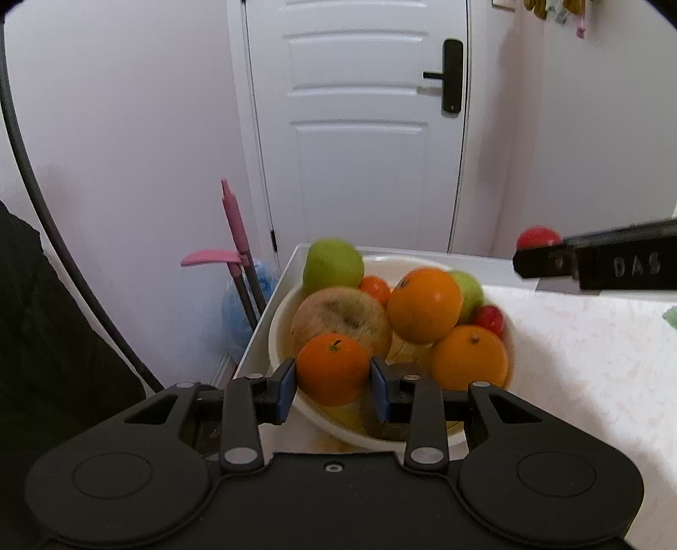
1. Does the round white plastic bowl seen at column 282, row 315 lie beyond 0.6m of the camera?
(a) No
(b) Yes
a
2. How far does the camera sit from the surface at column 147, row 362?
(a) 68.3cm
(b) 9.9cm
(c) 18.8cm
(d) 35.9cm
a
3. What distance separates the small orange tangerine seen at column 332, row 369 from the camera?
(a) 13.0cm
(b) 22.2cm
a
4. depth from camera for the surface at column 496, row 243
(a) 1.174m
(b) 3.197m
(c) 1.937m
a
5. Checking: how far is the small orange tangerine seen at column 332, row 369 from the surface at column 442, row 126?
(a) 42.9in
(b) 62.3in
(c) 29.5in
a
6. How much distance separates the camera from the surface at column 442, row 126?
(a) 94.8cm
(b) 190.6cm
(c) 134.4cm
a
